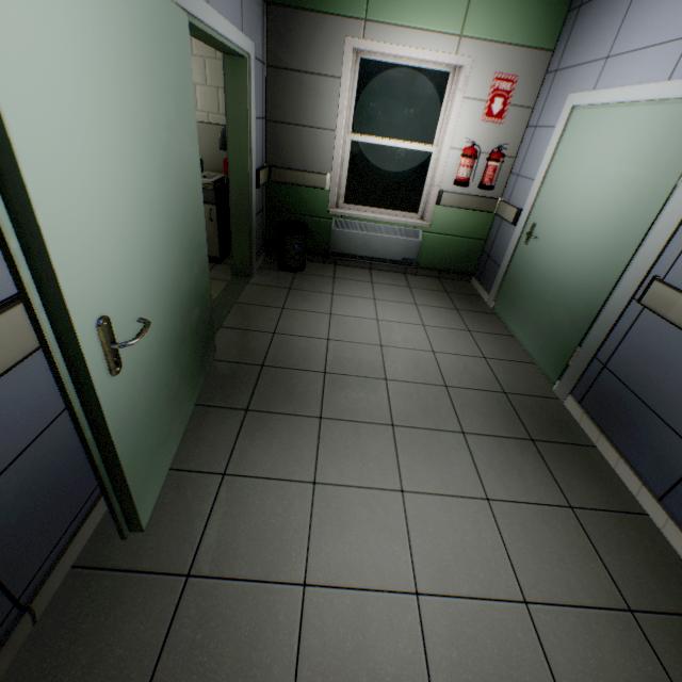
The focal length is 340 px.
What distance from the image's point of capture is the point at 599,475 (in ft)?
7.27

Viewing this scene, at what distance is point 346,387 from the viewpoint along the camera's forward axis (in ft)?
8.64

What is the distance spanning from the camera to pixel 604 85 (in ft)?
9.16

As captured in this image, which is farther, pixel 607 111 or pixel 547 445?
pixel 607 111

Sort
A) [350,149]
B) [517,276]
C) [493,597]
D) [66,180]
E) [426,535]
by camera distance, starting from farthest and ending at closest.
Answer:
1. [350,149]
2. [517,276]
3. [426,535]
4. [493,597]
5. [66,180]

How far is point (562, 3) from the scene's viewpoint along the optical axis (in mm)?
3375

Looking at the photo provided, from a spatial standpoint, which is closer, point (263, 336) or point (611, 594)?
point (611, 594)

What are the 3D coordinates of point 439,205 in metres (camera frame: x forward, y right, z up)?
(4.35, 1.26, 1.73)

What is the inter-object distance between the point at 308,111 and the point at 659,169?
3.32 m

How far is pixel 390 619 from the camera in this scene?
4.67 feet

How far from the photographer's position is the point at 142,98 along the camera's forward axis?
1.28 meters

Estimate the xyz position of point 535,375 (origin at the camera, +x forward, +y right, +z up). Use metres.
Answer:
(3.11, 1.77, -0.32)

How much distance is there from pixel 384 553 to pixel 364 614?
0.27 m

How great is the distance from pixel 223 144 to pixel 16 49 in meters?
3.29

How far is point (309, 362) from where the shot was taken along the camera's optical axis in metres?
2.84

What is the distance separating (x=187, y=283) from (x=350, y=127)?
3279 millimetres

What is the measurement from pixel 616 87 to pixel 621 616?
3.49 metres

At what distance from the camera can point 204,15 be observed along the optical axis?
6.59 feet

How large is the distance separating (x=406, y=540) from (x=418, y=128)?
434 centimetres

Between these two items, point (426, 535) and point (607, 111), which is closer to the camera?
point (426, 535)

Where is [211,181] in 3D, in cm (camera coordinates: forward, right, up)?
(374, -142, 175)

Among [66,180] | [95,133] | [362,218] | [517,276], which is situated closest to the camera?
[66,180]

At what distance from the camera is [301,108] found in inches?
153
